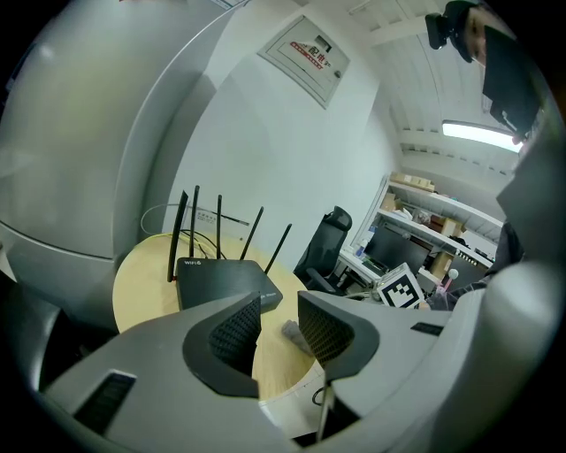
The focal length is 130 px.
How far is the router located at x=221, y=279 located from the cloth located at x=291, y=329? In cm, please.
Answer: 21.2 centimetres.
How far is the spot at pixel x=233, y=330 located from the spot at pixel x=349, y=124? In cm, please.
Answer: 115.4 centimetres.
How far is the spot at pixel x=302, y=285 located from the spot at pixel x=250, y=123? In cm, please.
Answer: 75.4 centimetres.
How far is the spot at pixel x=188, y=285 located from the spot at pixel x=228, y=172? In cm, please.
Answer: 49.5 centimetres.
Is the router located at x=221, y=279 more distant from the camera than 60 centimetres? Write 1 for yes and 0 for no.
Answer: 0
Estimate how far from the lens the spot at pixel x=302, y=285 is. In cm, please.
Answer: 52.8 centimetres.
